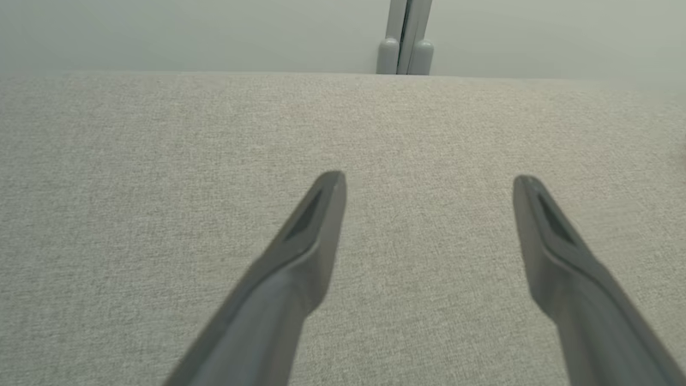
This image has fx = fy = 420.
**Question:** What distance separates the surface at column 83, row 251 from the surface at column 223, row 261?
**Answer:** About 7.6 cm.

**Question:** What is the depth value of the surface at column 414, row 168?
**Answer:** About 32.5 cm.

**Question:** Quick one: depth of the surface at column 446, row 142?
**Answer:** About 35.2 cm.

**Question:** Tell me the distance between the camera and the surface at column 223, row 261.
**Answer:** About 25.9 cm.

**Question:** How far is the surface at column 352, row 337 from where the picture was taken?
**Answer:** About 23.1 cm.

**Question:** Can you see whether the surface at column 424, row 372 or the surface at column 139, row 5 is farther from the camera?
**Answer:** The surface at column 139, row 5.

